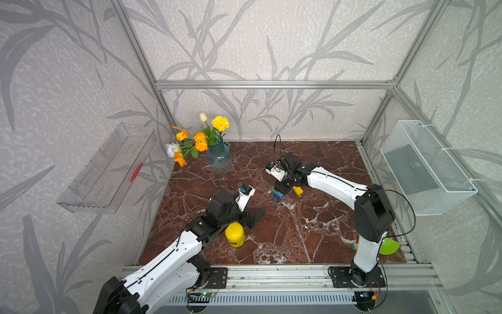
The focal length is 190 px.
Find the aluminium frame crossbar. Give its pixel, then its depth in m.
(374, 85), 0.954 m
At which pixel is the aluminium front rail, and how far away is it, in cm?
(259, 279), 76.4 cm
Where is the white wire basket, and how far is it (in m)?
(440, 189), 0.601 m
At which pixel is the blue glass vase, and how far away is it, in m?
(220, 158), 0.993 m
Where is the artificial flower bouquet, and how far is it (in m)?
(210, 135), 0.888 m
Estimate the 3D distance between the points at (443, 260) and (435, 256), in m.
0.03
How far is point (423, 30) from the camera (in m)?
0.78
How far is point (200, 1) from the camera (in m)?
0.73
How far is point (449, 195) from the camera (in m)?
0.60
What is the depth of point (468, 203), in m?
0.65
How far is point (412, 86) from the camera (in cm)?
87.9
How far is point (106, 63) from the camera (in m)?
0.70
